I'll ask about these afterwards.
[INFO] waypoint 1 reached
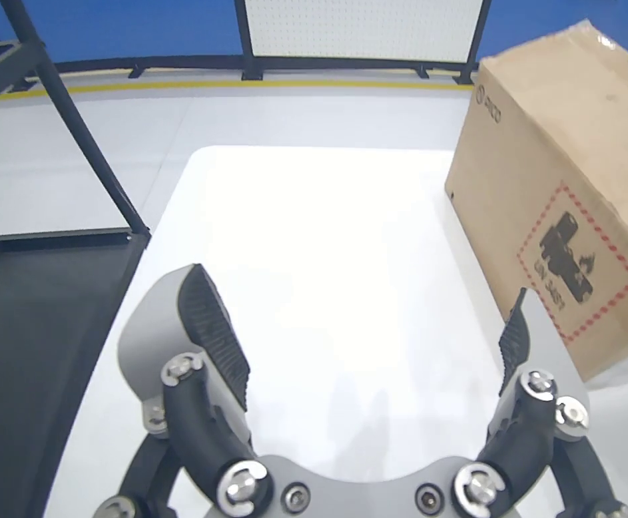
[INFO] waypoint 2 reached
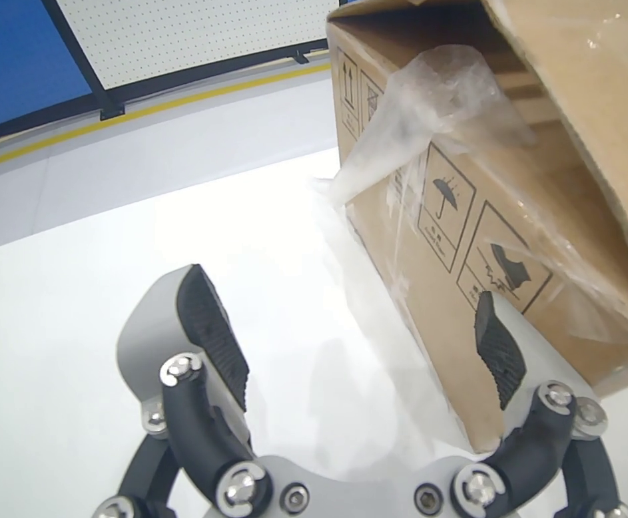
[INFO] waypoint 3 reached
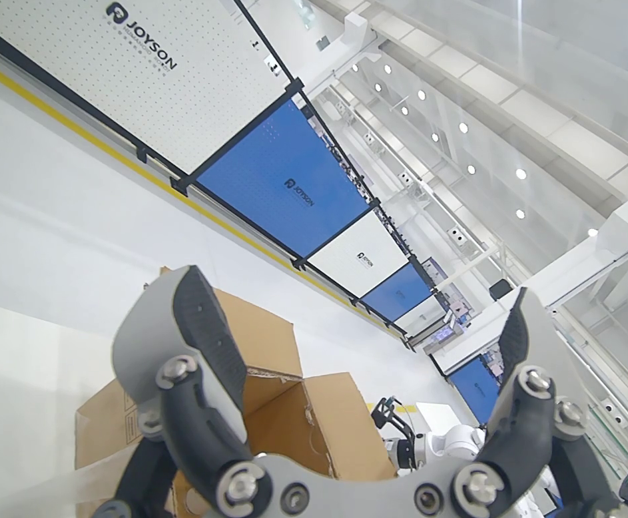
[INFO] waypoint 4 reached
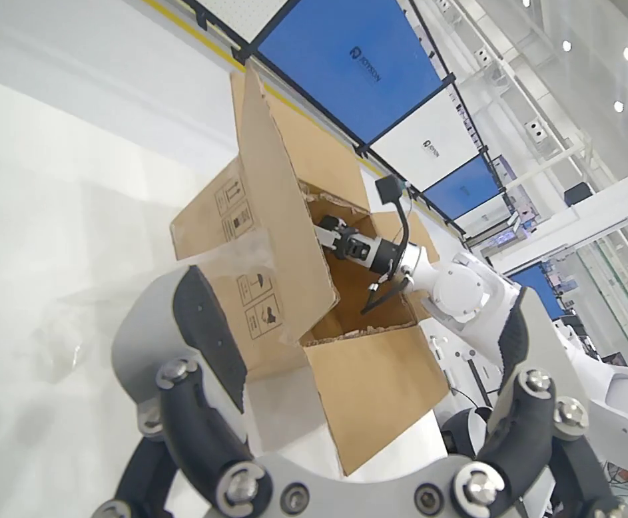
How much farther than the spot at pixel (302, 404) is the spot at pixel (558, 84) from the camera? 6.691 metres.
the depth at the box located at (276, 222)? 0.311 metres.
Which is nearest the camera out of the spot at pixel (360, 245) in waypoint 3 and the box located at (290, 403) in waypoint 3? The box located at (290, 403) in waypoint 3.
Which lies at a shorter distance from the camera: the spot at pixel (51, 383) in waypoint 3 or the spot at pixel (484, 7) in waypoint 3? The spot at pixel (51, 383) in waypoint 3.
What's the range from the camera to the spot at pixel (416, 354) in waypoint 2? 0.221 metres.
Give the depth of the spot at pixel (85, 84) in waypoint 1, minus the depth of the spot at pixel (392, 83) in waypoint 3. -8.397 metres.
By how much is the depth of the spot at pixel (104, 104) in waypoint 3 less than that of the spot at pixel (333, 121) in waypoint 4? 0.952 metres.
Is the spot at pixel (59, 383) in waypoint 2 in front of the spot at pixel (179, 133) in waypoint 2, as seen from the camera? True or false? True.
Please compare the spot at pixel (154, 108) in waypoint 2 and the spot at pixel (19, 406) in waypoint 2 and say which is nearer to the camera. The spot at pixel (19, 406) in waypoint 2.
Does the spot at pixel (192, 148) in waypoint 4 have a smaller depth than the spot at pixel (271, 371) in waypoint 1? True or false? False.
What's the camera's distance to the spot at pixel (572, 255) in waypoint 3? 6.021 metres.
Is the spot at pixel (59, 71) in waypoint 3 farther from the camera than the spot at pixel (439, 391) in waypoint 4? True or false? True.
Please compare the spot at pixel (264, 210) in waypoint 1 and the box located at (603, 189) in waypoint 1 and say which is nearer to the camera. The box located at (603, 189) in waypoint 1.
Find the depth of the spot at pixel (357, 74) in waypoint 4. 2.600 metres.
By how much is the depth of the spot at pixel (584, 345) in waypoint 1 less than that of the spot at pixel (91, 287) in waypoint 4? 0.169 metres.
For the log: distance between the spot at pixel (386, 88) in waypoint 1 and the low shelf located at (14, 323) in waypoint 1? 2.152 metres.
